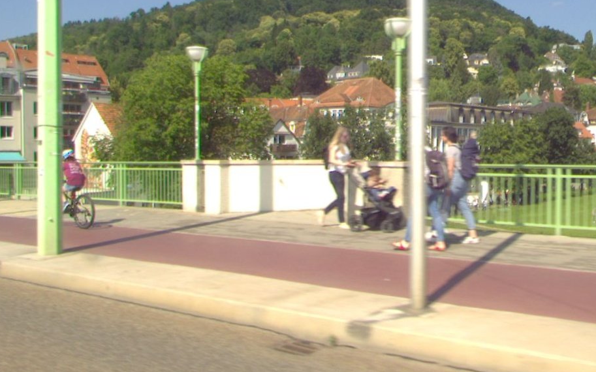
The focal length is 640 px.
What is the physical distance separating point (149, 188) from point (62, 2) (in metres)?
7.00

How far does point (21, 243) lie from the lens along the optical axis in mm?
10724

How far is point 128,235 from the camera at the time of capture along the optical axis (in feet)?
36.4

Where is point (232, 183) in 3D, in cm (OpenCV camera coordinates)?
(-133, -6, 1414)

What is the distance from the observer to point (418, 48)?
17.8 ft

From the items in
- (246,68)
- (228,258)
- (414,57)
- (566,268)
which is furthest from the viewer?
(246,68)

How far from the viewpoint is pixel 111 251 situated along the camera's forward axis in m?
9.45

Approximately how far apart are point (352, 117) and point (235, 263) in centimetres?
5976

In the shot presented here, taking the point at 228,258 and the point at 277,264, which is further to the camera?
the point at 228,258

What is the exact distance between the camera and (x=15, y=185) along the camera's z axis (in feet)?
66.3

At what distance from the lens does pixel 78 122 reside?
276 feet

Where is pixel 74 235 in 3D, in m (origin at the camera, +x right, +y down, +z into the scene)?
(-3.54, 0.77, 11.27)

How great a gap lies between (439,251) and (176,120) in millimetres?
42537

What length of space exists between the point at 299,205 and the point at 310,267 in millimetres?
6566

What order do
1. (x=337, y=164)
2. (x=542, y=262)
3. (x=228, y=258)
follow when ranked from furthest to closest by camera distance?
(x=337, y=164), (x=228, y=258), (x=542, y=262)

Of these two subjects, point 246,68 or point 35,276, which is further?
point 246,68

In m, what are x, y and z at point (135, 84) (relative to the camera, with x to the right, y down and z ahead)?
(-13.04, -8.06, 55.73)

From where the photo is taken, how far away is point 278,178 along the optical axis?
14.2 metres

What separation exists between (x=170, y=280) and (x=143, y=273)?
0.63 m

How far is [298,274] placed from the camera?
729cm

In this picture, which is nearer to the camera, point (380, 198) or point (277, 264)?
point (277, 264)

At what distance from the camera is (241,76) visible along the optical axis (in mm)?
56252

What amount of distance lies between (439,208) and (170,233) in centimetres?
478
